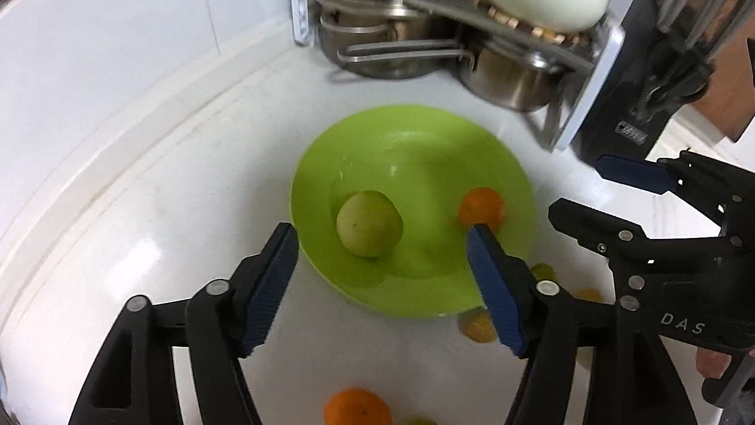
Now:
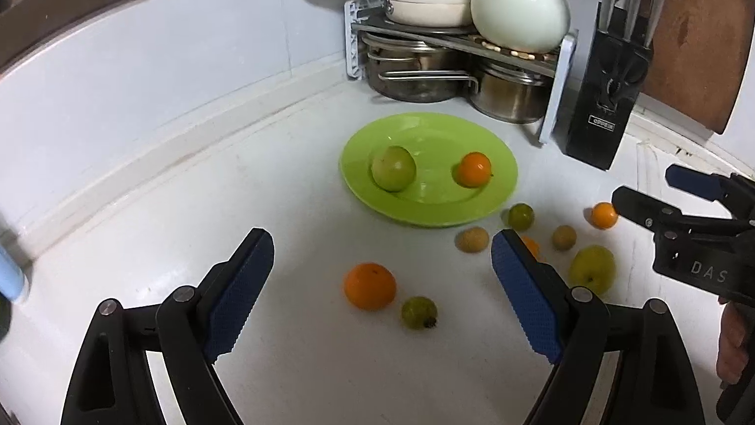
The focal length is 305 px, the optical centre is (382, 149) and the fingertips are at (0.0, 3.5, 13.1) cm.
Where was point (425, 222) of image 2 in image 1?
[420, 311]
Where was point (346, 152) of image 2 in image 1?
[298, 187]
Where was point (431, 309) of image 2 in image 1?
out of view
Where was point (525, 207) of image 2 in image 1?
[549, 269]
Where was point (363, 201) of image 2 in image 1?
[332, 285]
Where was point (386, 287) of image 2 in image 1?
[380, 424]
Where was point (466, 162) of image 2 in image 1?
[471, 200]
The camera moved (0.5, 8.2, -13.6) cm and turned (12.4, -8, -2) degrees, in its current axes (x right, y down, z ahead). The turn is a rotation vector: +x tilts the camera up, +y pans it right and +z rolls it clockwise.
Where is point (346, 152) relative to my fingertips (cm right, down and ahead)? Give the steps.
Same point in image 1: (298, 187)
Lens distortion: small
With the camera's turn undone = (298, 187) rotated by (-12.4, 8, 2) degrees = (337, 253)
Disparity in y = 253 − 152 = 101 px
Pixels from centre = 253 − 149 = 104 px
Depth = (focal length × move down − pixels from centre × move ahead) / disparity = (305 × 8.2 − 104 × (-13.6)) / 101 = (2501 − (-1414.4)) / 101 = 3915.4 / 101 = 38.8 cm
Right of the camera = (x − centre x) × depth / focal length = (346 − 382) × 38.8 / 305 = -4.6 cm
Down from the camera = (y − centre y) × depth / focal length = (152 − 149) × 38.8 / 305 = 0.4 cm
From the fingertips = (right, down, depth) − fingertips = (-4.6, 0.4, 38.8) − (0.0, 3.5, 13.1) = (-4.6, -3.1, 25.7) cm
Between the fingers? no
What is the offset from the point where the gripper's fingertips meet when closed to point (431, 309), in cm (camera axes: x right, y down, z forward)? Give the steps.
Same point in image 1: out of view, so can't triangulate
Depth by eye ≈ 21.2 cm
Right of the camera ≈ 3.8 cm
Down from the camera ≈ 12.5 cm
From the fingertips = (right, down, depth) − fingertips = (3.8, 12.5, 21.2) − (0.0, 3.5, 13.1) = (3.8, 9.0, 8.1) cm
Between the fingers? no
